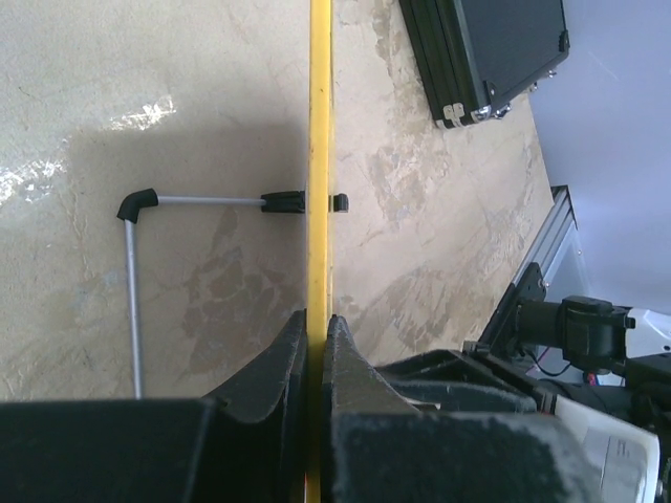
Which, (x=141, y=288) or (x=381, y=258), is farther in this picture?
(x=381, y=258)

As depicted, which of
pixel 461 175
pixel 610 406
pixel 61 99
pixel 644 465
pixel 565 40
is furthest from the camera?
pixel 565 40

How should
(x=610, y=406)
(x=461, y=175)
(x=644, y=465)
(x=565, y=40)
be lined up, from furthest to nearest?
(x=565, y=40) > (x=461, y=175) > (x=610, y=406) > (x=644, y=465)

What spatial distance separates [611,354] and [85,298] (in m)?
0.530

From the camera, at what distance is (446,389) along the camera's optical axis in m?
0.252

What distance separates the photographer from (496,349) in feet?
1.809

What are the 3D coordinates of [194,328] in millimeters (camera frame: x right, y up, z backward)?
(-99, -49, -273)

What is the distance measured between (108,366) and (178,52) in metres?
0.199

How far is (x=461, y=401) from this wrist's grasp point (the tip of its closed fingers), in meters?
0.141

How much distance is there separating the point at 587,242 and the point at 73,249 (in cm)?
83.2

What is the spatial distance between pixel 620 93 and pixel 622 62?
1.77 inches

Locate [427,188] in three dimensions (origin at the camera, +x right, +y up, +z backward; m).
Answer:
(0.094, 0.074, -0.452)

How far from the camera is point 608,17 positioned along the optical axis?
21.68 inches

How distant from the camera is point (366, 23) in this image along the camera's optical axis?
1.245 feet

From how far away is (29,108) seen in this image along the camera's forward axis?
20.9cm

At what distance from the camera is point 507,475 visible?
0.101 feet

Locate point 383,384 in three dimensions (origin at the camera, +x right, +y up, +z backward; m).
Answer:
(0.008, -0.027, -0.085)

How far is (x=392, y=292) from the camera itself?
415mm

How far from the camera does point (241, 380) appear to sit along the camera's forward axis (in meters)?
0.085

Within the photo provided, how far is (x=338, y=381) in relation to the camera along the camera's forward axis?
85 millimetres

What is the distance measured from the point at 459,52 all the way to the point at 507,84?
0.292ft

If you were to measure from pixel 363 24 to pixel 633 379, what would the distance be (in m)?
0.373

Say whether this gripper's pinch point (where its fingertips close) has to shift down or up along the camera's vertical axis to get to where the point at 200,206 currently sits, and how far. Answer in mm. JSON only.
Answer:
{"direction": "up", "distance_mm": 57}

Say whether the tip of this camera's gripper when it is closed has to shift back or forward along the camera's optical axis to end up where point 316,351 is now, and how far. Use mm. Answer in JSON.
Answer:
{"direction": "back", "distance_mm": 44}

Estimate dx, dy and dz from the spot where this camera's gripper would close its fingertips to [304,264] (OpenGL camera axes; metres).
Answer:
(-0.023, 0.016, -0.188)

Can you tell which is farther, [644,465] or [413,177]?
[413,177]

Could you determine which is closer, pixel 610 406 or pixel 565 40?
pixel 610 406
